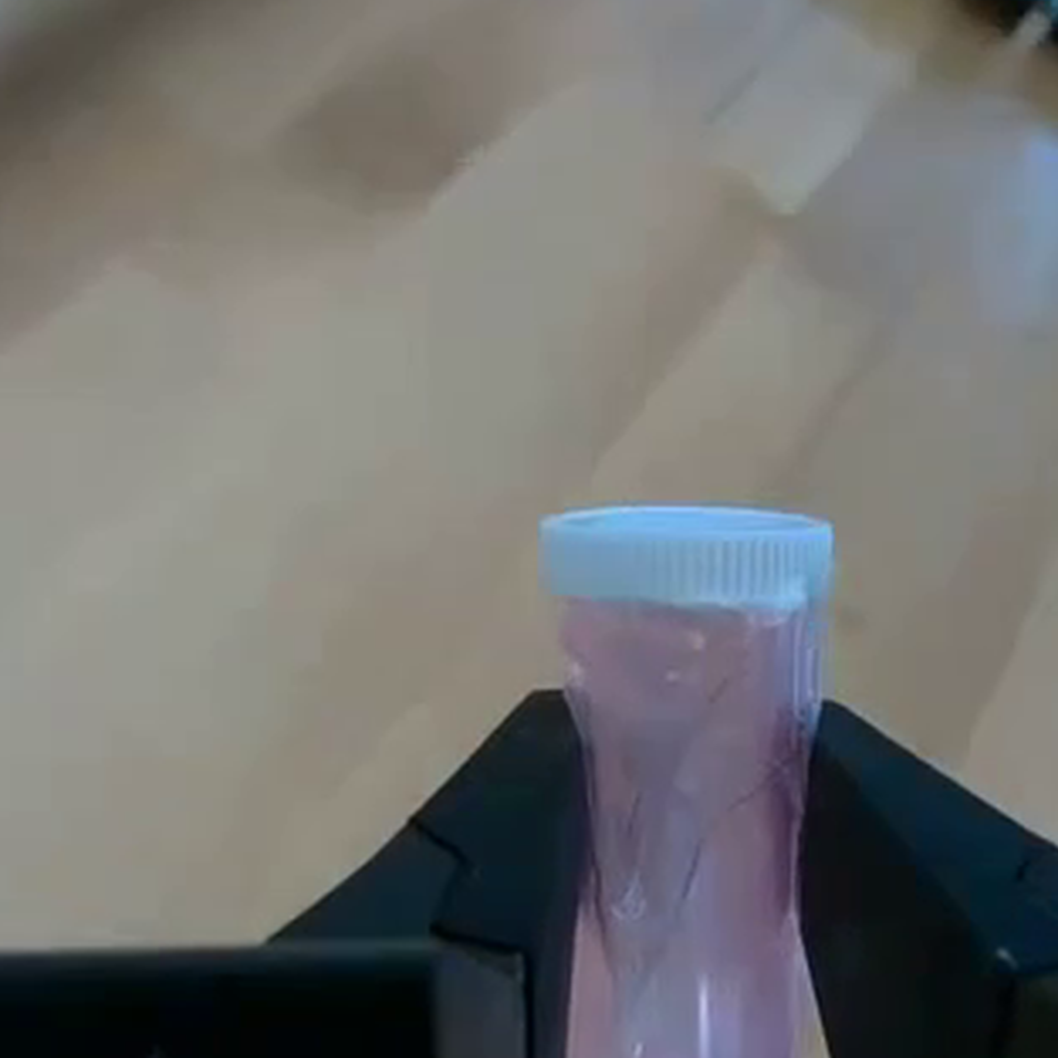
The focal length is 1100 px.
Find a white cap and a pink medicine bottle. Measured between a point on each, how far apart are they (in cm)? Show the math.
White cap: pixel (687, 556), depth ≈ 9.5 cm
Pink medicine bottle: pixel (687, 758), depth ≈ 9.9 cm
Gap across the image ≈ 1.8 cm
Depth gap = 9.9 - 9.5 = 0.4 cm
Total distance = sqrt(gap across the image^2 + depth gap^2) = sqrt(1.8^2 + 0.4^2) = 1.8 cm
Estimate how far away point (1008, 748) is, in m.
0.340
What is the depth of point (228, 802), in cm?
26.4
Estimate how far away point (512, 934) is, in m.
0.063
